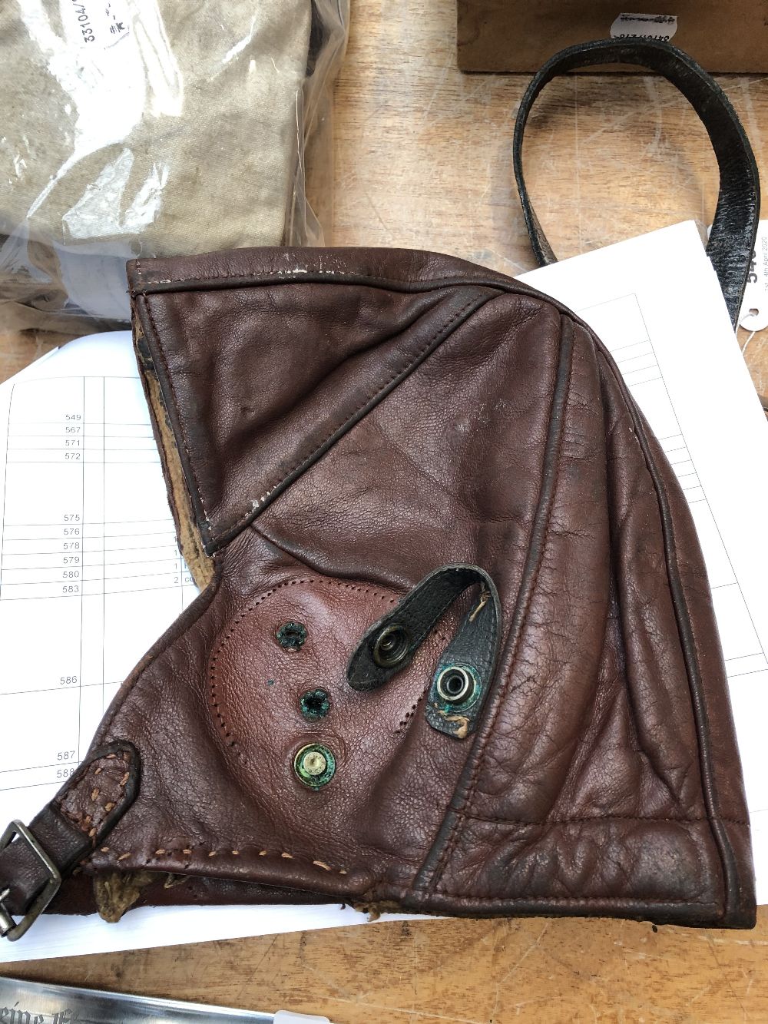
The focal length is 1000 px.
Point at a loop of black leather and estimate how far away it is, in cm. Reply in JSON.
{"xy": [717, 127], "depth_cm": 36.3}
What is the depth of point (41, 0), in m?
0.320
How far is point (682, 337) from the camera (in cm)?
35.8
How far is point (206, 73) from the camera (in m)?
0.329
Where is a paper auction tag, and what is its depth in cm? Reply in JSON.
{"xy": [644, 27], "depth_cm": 36.4}
